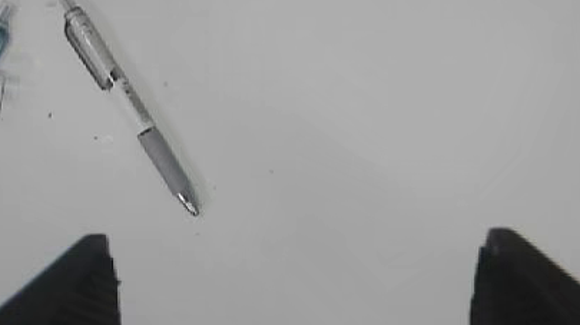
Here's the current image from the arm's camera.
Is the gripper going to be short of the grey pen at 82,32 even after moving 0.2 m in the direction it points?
yes

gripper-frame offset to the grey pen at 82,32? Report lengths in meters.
left by 0.12 m, then down by 0.06 m, then forward by 0.29 m

